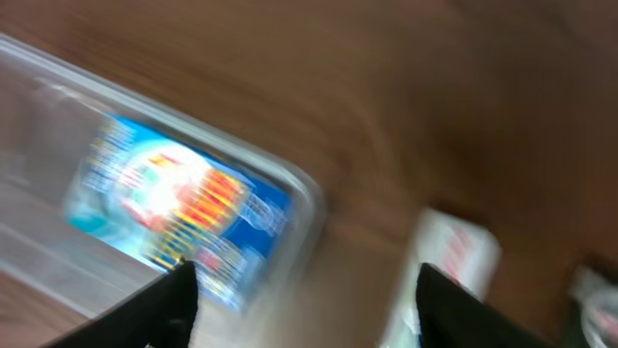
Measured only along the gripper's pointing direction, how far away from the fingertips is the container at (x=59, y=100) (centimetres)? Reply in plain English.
23.9 centimeters in the pointing direction.
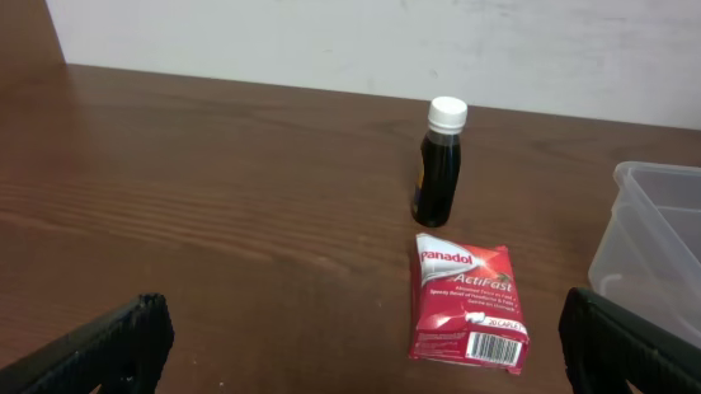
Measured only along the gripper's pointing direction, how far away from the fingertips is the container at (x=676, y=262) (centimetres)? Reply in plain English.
10.7 centimeters in the pointing direction.
